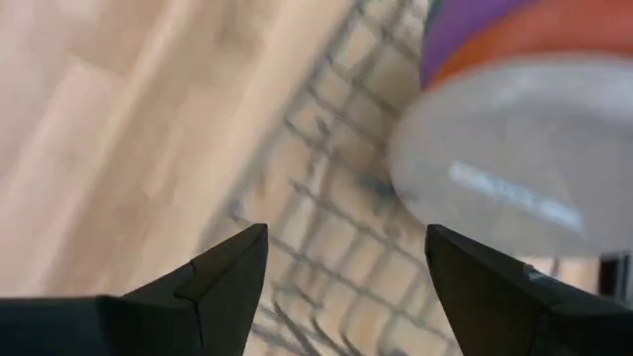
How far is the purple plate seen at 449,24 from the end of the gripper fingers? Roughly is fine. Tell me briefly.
My estimate: 0.17 m.
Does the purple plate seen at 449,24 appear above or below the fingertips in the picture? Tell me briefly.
The purple plate seen at 449,24 appears above the fingertips in the picture.
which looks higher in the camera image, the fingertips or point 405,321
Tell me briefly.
The fingertips are higher in the camera image.
